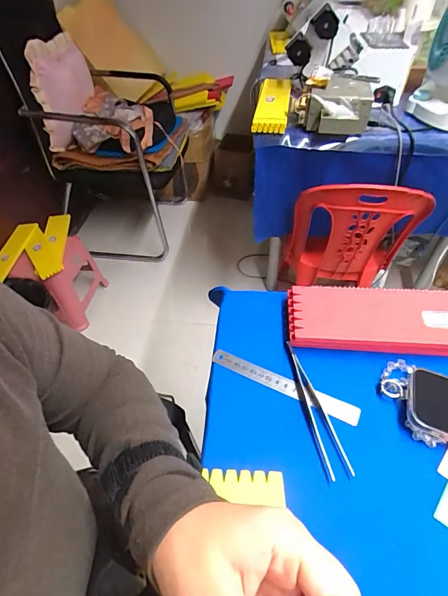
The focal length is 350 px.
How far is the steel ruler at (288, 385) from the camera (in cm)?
40.2
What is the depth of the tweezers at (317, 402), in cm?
38.3
